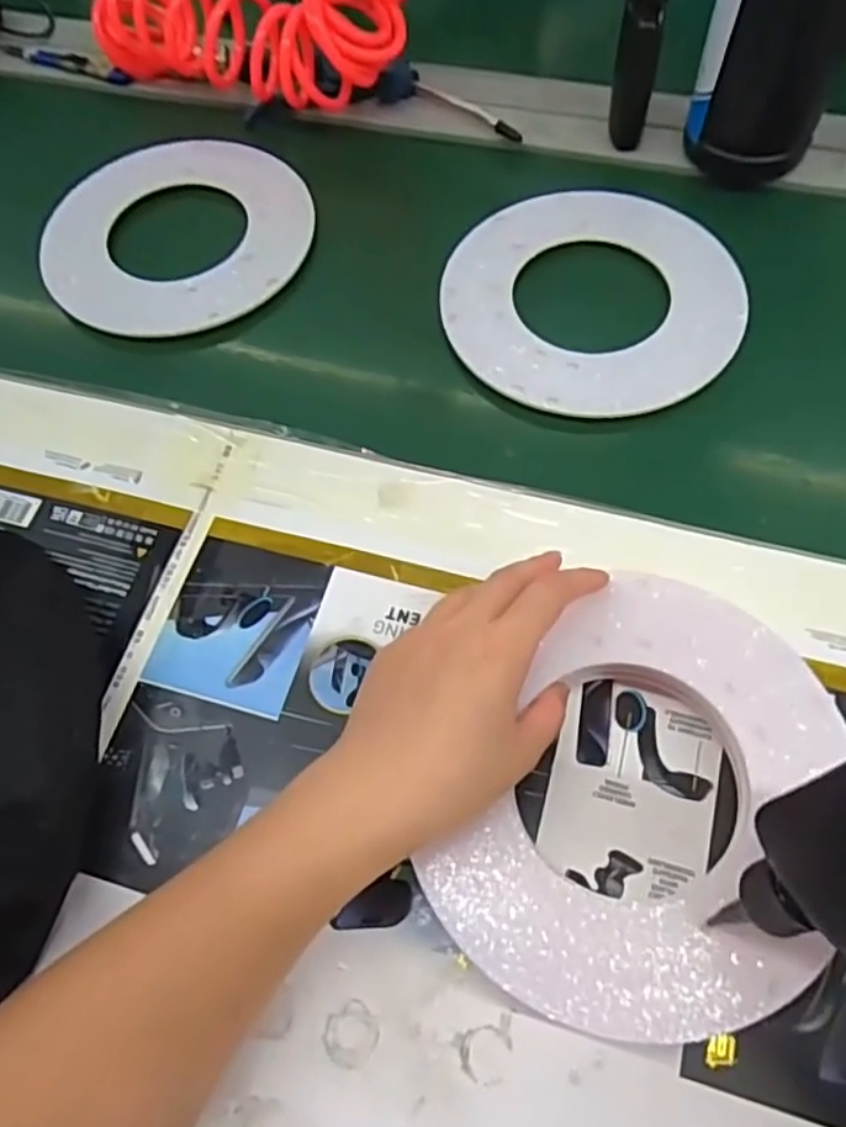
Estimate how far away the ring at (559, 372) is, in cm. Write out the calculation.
Edges: (439, 304), (748, 304)
Real size ≈ 20.3 cm
Apparent size = 748 - 439 = 309 px
Focal length ≈ 780 px
Distance from the camera = focal length · real size / apparent size = 780 · 20.3 / 309 = 51.2 cm
